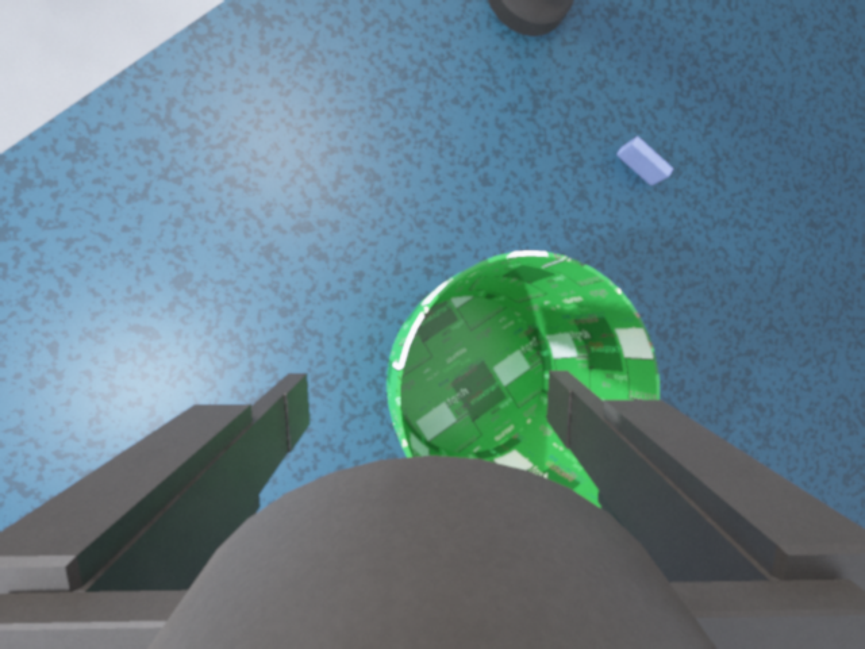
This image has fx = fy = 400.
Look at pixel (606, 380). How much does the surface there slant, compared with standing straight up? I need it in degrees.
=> 3
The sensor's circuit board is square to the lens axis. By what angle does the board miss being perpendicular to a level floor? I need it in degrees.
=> 77
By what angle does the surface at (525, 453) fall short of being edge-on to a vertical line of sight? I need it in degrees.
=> 10
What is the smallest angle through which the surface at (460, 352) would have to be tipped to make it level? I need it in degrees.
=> 0
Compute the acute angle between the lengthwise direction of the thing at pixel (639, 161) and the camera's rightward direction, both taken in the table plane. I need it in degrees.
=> 35
